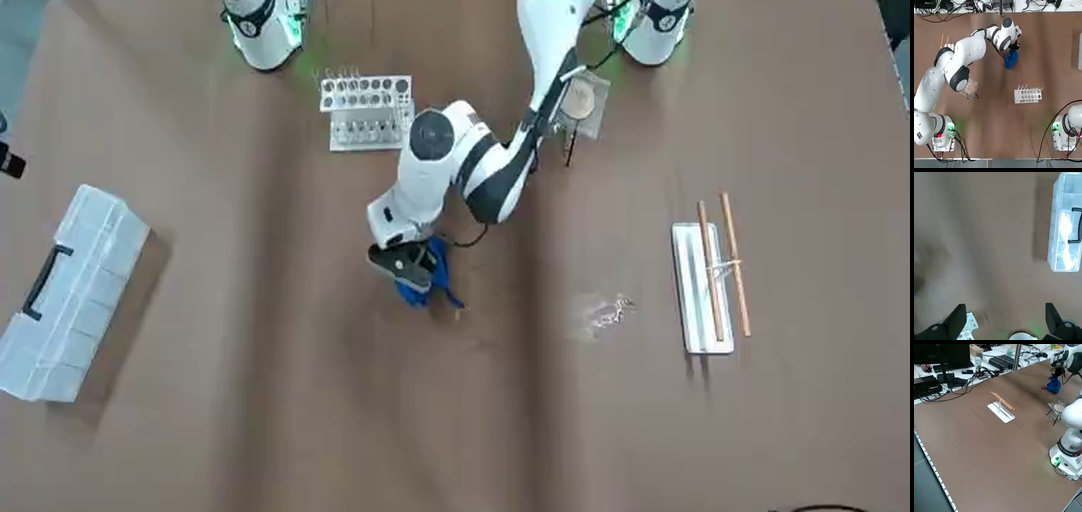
As shown by the wrist cam, the gripper reaches the box at (1069,240) in aim by moving up.
To line up with the box at (1069,240), the gripper must shift right.
The estimated depth of the box at (1069,240) from the camera is 50.4 centimeters.
